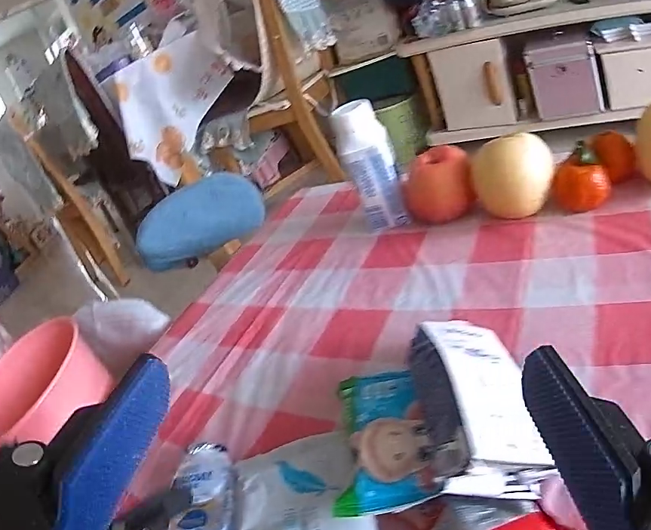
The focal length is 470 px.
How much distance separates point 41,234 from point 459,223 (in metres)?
3.756

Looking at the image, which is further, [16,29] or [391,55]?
[16,29]

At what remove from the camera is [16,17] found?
3.528 meters

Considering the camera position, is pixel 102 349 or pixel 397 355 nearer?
pixel 397 355

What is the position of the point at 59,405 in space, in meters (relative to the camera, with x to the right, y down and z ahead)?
(-0.271, 0.147, 0.401)

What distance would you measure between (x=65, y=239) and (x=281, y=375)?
3.449 metres

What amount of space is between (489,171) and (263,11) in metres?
1.175

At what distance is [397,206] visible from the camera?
0.477 meters

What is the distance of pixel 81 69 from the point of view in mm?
1265

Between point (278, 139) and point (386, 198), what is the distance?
1674 mm

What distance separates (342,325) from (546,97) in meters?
1.195

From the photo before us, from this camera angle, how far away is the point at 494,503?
0.655 feet

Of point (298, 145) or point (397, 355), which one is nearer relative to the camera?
point (397, 355)

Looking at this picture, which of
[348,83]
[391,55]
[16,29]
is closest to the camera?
[391,55]

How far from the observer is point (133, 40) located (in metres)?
1.333

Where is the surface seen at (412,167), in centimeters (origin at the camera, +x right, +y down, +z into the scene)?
(8.7, -9.7, 45.1)

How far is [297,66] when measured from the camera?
1.451m

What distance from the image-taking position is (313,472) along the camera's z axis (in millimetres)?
258

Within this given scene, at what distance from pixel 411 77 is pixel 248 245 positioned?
1.171 m

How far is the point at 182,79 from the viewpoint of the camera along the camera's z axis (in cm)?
141.2

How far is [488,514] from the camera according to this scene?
7.60 inches

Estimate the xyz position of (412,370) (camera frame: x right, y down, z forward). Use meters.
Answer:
(0.052, 0.064, 0.272)

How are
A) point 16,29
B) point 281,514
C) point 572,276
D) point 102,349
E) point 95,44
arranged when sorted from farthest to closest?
point 16,29, point 95,44, point 102,349, point 572,276, point 281,514
